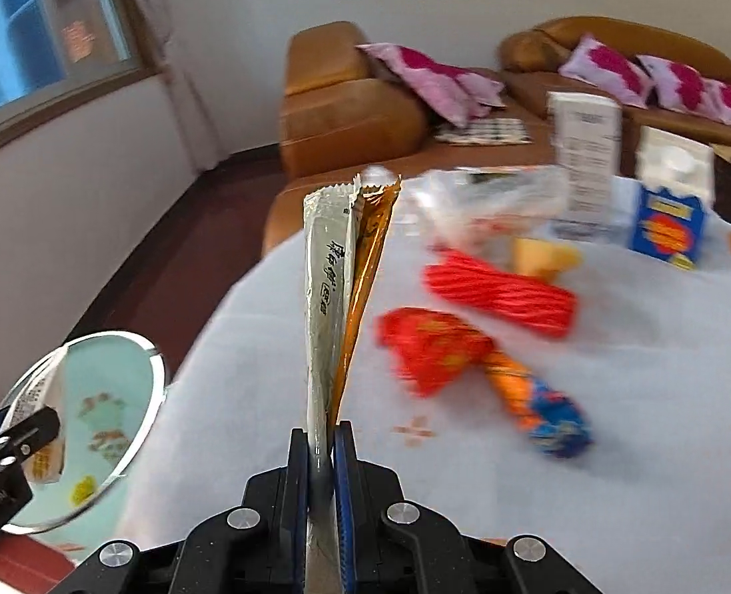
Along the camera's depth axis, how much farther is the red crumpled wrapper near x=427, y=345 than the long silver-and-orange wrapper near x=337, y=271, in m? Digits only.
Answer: 0.128
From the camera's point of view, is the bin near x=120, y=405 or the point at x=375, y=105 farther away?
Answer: point at x=375, y=105
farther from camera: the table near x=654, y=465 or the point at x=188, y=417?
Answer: point at x=188, y=417
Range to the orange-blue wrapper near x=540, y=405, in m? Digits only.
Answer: 0.195
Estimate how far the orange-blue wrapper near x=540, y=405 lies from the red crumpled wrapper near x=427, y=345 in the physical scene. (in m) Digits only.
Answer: 0.074
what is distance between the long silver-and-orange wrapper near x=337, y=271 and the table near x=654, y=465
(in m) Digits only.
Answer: 0.206
